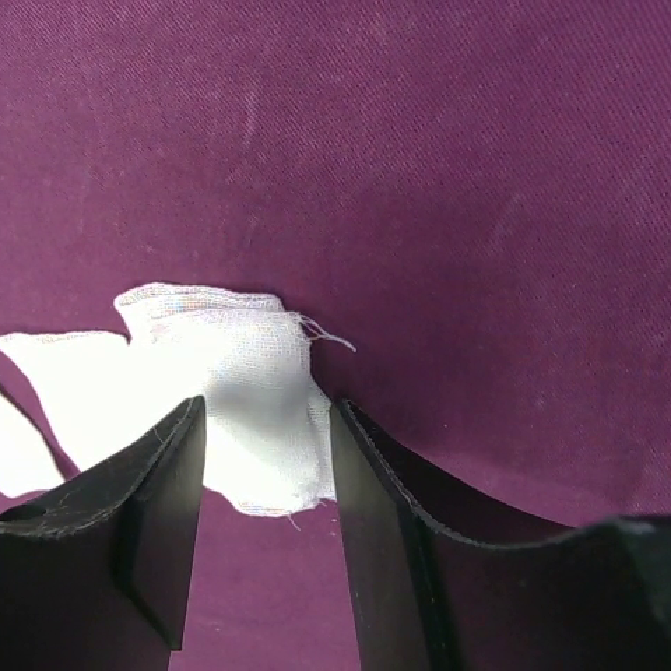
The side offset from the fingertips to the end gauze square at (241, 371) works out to 0.007m to the left.
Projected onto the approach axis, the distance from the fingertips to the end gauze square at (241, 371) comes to 0.008m.
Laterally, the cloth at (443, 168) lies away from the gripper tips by 0.034m to the right.
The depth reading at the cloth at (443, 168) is 0.105m.
